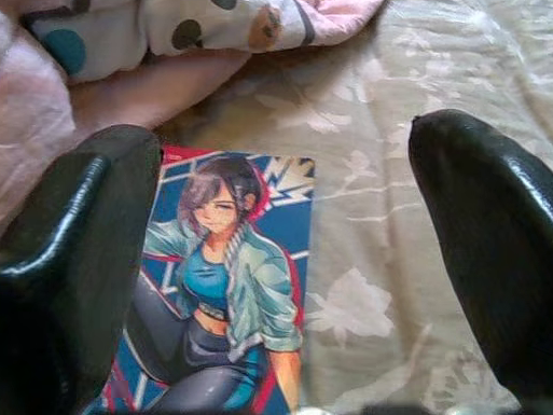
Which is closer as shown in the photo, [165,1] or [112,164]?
[112,164]

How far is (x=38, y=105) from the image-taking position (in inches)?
8.12

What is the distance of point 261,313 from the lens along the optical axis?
0.728 ft

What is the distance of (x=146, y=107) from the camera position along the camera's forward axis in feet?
0.864

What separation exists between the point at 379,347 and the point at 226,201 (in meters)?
0.116

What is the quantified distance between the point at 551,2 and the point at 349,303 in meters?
0.401

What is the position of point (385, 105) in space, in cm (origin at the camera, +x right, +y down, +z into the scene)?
(8.3, -7.9, 32.5)

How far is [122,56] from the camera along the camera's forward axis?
0.254 m

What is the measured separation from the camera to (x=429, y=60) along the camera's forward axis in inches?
14.13

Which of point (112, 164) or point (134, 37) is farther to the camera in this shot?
point (134, 37)

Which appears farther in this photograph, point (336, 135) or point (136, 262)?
point (336, 135)

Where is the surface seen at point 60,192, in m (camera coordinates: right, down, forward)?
(-0.031, -0.002, 0.063)

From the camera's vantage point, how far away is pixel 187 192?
0.835ft

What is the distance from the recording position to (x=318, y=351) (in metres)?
0.223

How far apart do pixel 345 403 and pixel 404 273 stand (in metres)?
0.080

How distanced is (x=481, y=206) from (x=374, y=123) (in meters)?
0.253

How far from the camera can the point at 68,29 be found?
0.230 meters

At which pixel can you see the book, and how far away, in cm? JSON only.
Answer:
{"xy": [224, 289], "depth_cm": 22.7}
